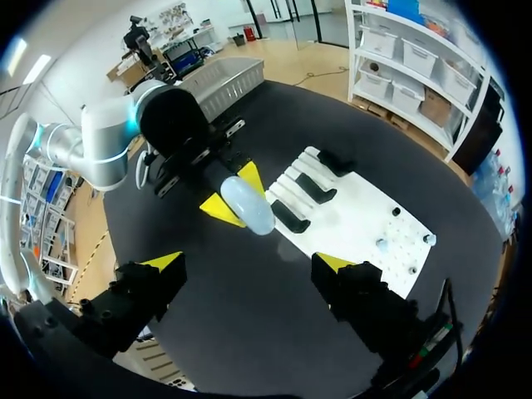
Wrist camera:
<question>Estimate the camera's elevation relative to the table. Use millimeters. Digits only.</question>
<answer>264</answer>
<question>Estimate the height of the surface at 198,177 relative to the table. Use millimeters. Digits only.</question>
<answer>131</answer>
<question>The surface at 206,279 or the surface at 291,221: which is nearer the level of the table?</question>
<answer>surface at 206,279</answer>
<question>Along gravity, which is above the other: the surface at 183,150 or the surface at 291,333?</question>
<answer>surface at 183,150</answer>
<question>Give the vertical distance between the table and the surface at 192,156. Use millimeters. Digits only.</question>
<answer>146</answer>
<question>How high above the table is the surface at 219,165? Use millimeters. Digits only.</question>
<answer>132</answer>
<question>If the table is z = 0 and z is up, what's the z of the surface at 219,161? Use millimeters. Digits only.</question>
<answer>132</answer>
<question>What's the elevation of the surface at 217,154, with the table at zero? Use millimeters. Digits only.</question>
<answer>133</answer>
